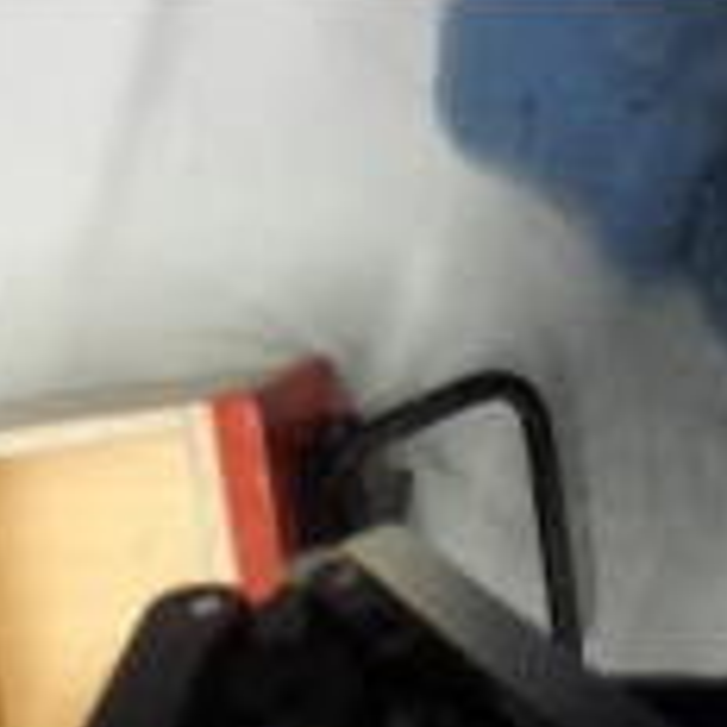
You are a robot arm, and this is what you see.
distance between the table at column 78, row 178 and the point at column 423, row 429 - 13.3 centimetres.
the point at column 717, row 172-the point at column 604, row 335 closer to camera - The point at column 717, row 172.
camera range to the point at column 423, row 429 - 23.7 centimetres.
nearer to lens (the table at column 78, row 178 / the point at column 285, row 523) - The point at column 285, row 523.
which farther the point at column 141, row 723 or the point at column 454, row 141 - The point at column 454, row 141.
